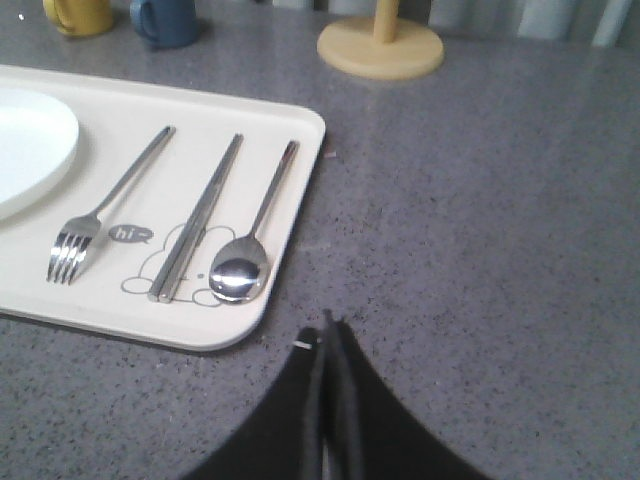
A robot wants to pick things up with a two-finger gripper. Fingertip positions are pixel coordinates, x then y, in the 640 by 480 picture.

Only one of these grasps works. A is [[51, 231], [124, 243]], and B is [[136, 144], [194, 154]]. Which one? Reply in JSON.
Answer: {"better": "A", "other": "off_balance"}

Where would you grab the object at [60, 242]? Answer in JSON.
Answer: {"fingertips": [[95, 196], [132, 203]]}

